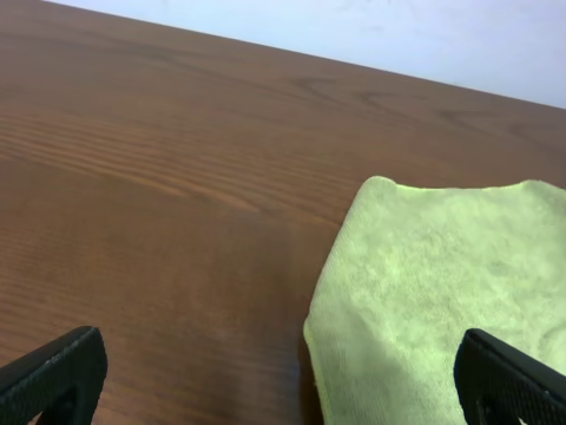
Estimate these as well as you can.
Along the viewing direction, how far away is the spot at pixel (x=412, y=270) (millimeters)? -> Depth: 297 millimeters.
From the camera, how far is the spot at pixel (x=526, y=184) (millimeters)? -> It's about 410 millimeters away.
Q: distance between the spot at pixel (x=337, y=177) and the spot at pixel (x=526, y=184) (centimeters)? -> Somewhere around 21 centimeters.
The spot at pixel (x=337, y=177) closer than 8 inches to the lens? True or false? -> False
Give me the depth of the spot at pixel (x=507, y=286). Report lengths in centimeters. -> I'd say 31 centimeters.
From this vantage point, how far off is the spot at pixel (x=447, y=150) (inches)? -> It's 17 inches away.
